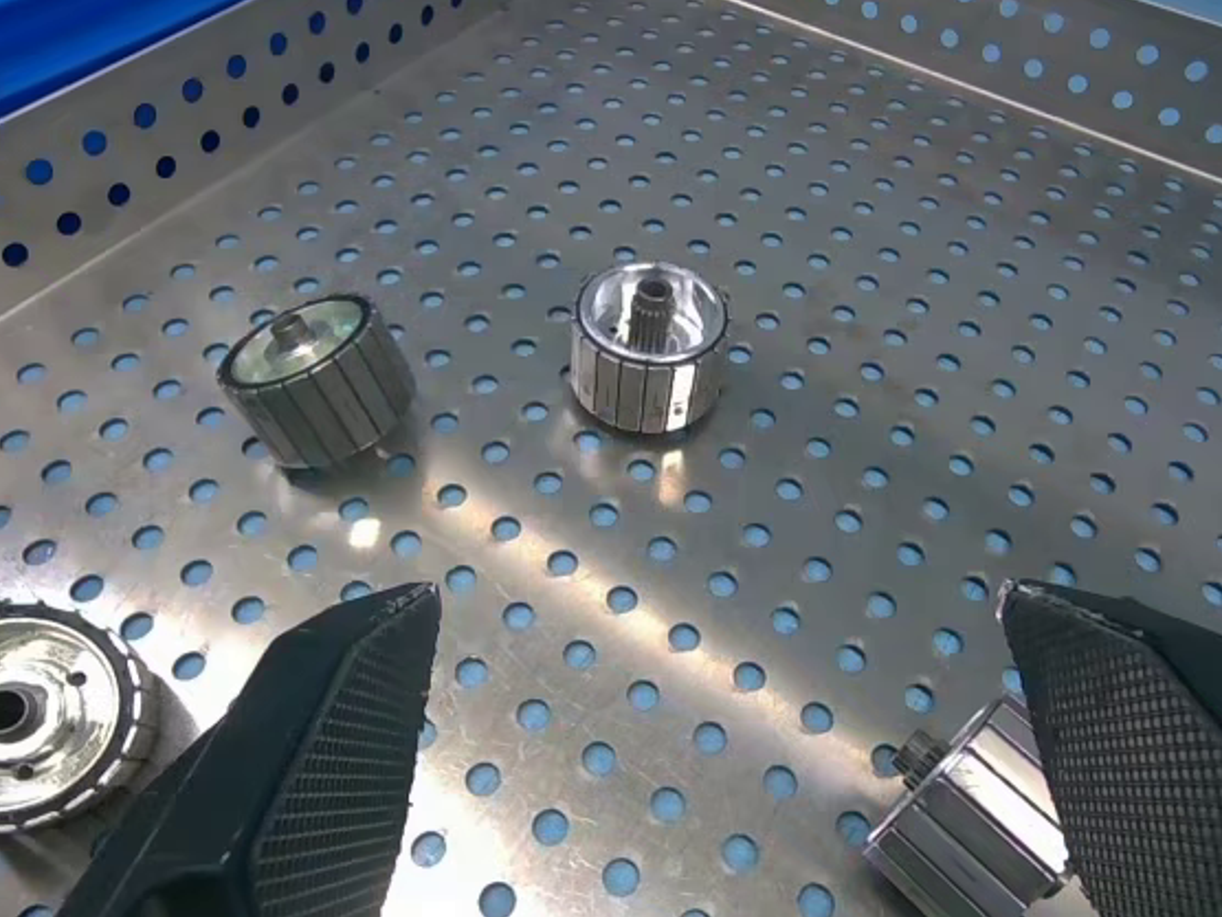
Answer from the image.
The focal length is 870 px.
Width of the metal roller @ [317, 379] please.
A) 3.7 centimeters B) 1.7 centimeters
A
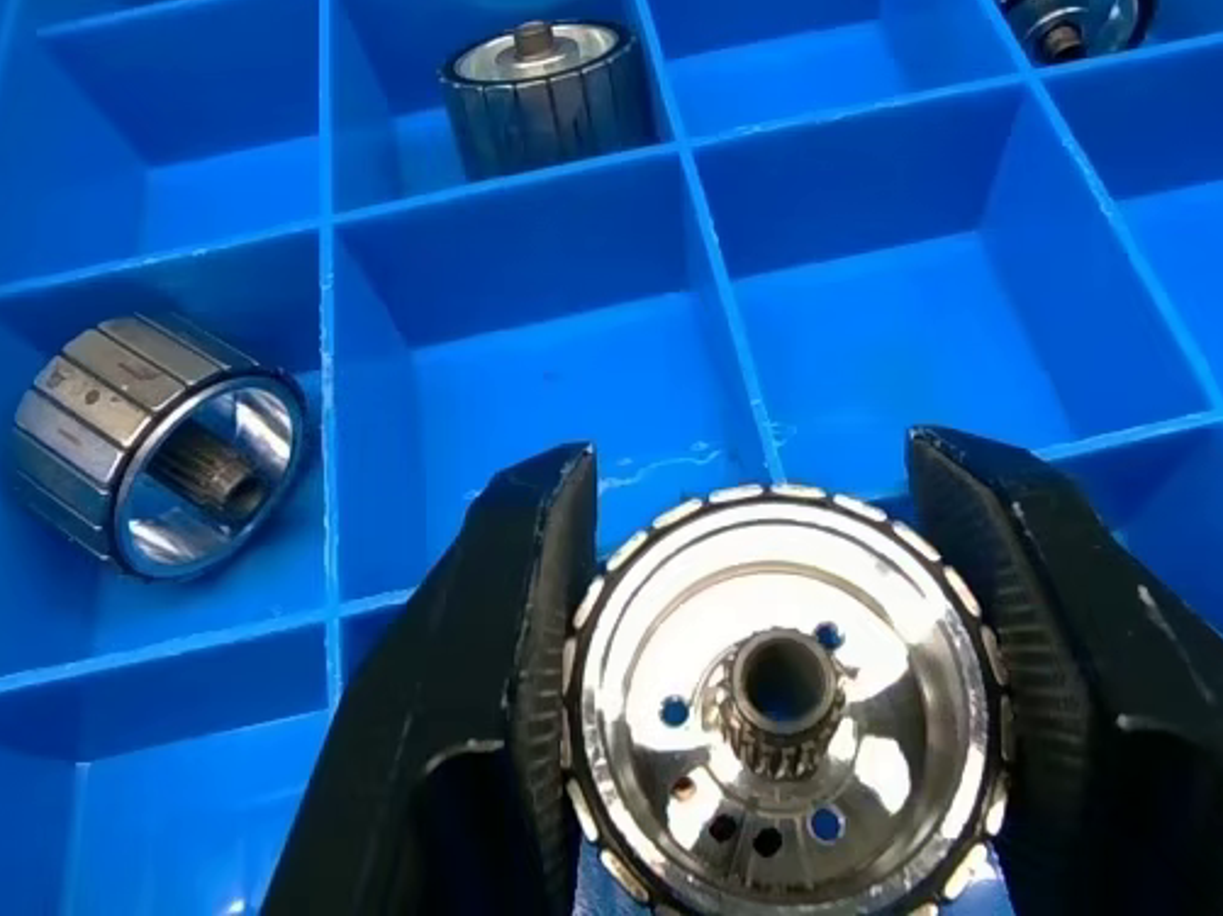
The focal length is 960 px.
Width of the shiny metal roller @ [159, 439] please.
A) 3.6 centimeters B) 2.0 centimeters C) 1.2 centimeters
A
